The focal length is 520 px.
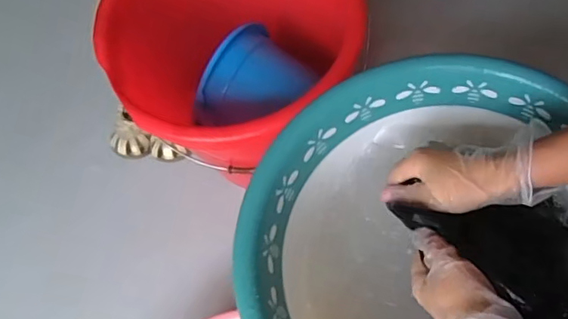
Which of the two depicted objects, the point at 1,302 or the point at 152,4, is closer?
the point at 152,4

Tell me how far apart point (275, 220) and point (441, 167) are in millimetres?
161

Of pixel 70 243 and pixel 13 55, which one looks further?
pixel 13 55

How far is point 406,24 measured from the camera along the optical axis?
4.397 feet

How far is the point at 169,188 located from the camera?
92.2cm

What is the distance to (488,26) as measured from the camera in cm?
130.1

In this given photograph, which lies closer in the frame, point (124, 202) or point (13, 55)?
point (124, 202)

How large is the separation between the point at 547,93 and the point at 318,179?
252 mm

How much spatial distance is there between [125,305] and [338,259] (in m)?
0.484

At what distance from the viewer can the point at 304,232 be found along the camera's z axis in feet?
1.780

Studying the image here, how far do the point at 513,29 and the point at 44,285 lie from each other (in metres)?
1.169

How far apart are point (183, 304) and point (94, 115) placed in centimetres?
39.4

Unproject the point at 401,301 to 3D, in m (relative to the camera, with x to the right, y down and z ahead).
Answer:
(0.119, 0.142, 0.496)

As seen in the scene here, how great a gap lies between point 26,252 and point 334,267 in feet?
2.136

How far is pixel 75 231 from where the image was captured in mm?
964

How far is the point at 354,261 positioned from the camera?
1.719 feet

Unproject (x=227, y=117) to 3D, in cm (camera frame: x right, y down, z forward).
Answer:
(-7.4, -6.0, 80.1)

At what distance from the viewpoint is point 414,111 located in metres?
0.546

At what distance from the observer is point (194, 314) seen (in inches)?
32.49

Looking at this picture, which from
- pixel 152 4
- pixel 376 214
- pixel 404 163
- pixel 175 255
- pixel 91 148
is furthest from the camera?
pixel 91 148

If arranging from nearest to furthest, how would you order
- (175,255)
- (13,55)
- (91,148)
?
(175,255)
(91,148)
(13,55)

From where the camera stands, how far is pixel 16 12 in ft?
3.790

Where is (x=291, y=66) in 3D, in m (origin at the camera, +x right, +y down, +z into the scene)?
(0.019, -0.143, 0.830)
